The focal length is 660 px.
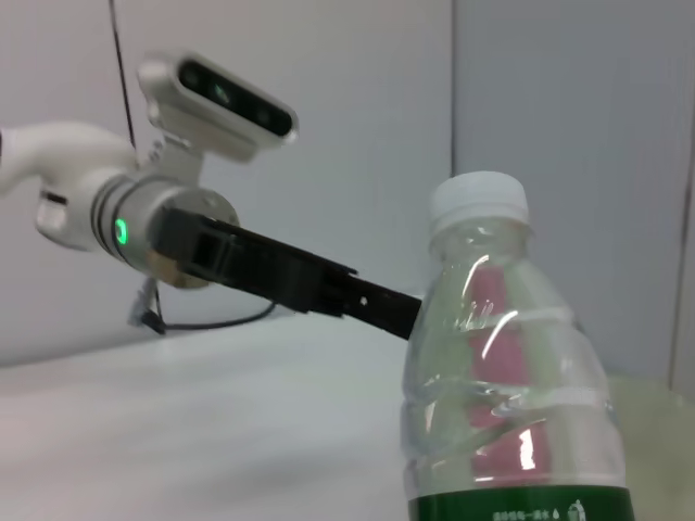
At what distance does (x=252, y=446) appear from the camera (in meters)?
0.571

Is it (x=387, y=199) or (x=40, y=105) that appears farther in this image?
(x=387, y=199)

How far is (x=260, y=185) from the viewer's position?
80.6 cm

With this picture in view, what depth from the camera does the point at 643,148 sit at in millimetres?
576

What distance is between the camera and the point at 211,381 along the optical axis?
0.692 meters

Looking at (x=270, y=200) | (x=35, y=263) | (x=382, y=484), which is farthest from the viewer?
(x=270, y=200)

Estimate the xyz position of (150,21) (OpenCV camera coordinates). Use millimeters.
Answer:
(-219, -258, 711)

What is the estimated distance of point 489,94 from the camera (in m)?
0.793

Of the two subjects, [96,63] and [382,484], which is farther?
[96,63]

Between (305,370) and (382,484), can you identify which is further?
(305,370)

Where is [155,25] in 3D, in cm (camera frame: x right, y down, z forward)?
(-21.4, -25.4, 71.4)

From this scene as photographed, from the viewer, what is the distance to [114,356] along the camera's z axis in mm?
760

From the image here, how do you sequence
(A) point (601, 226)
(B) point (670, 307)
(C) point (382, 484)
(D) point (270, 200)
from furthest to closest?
(D) point (270, 200) > (A) point (601, 226) > (B) point (670, 307) > (C) point (382, 484)

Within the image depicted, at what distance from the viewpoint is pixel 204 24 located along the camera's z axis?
28.83 inches

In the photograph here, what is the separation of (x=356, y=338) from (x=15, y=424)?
0.365 metres

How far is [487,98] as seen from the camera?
2.623 ft

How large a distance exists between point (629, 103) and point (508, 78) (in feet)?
0.623

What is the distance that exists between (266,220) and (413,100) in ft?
0.808

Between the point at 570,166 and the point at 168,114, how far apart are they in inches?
16.92

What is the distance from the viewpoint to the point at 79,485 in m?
0.525

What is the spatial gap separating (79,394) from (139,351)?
109 millimetres

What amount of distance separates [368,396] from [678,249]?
31.0 centimetres

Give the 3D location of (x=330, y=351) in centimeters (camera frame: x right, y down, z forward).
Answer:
(-2.8, 10.3, 75.6)
